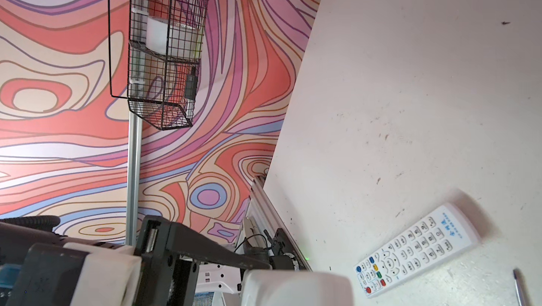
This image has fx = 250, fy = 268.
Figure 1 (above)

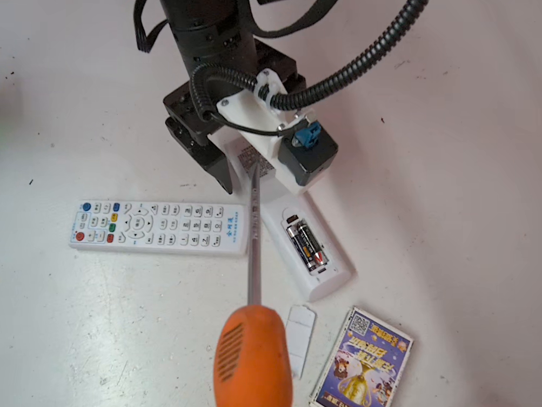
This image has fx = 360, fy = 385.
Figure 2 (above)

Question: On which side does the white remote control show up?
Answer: Left

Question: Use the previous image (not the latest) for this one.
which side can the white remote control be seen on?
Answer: Right

